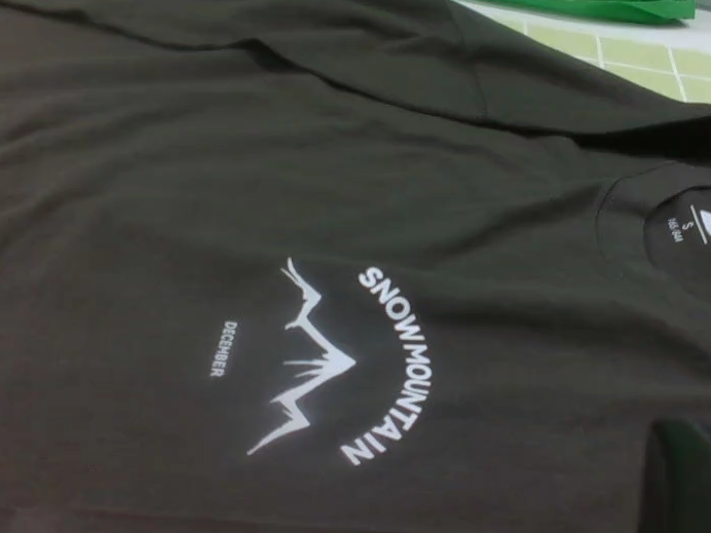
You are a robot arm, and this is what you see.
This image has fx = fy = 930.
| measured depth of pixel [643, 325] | 14 in. |
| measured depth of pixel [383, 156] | 17 in. |
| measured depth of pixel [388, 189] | 16 in. |
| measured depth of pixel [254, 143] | 17 in. |
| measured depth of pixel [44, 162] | 16 in. |
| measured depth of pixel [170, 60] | 19 in. |
